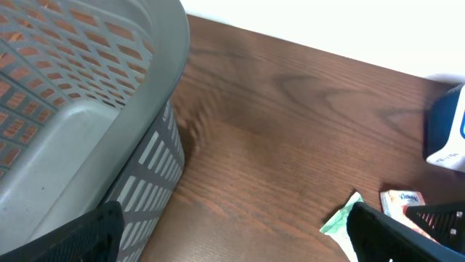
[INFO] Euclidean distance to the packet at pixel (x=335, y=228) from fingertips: 32 cm
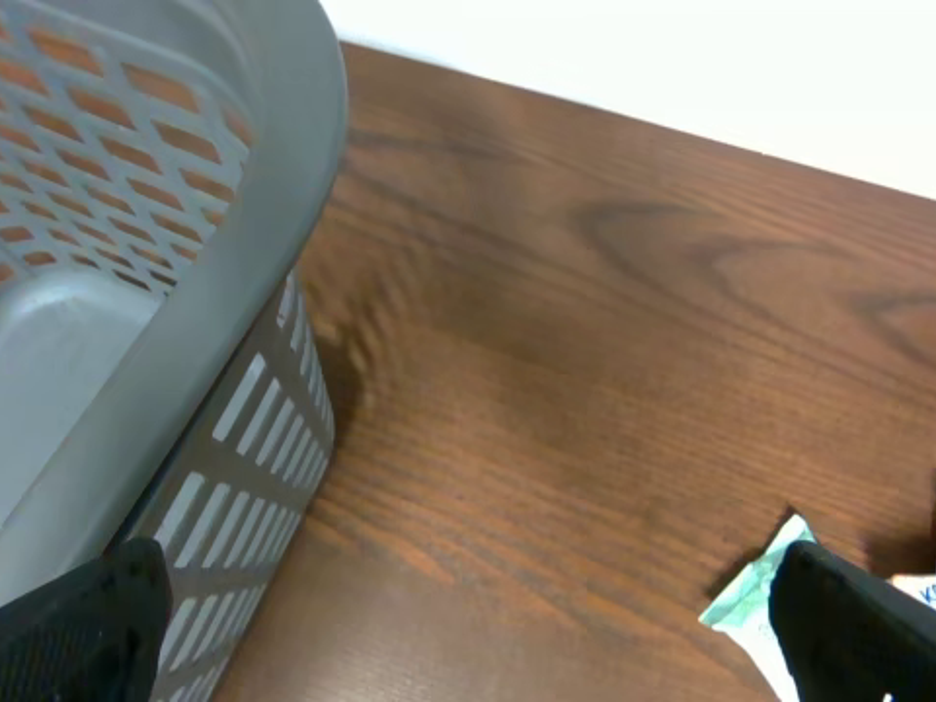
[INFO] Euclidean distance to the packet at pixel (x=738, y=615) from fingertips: 30 cm
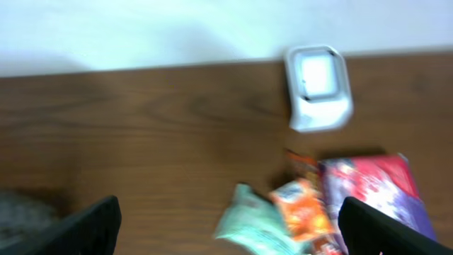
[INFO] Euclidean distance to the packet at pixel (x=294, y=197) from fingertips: 24 cm
